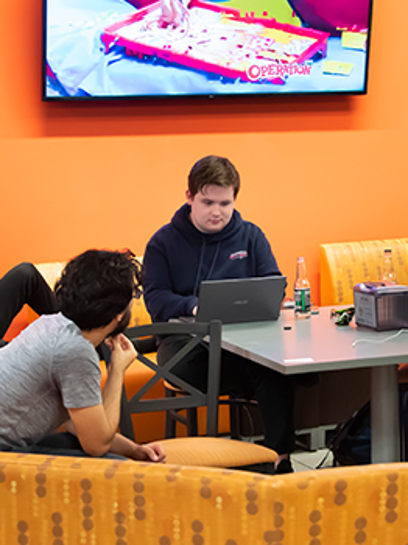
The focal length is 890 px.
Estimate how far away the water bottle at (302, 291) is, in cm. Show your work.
Edge pixels: (300, 256), (303, 318)
True size ≈ 25.1 cm
Size in the image = √((303 − 300)² + (318 − 256)²) = 62 px
Distance = focal length × true size / size in the image = 890 × 25.1 / 62 = 360.3 cm
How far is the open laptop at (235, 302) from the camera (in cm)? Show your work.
Edge pixels: (197, 303), (284, 297)
True size ≈ 33.0 cm
Size in the image = √((284 − 197)² + (303 − 297)²) = 87 px
Distance = focal length × true size / size in the image = 890 × 33.0 / 87 = 337.6 cm
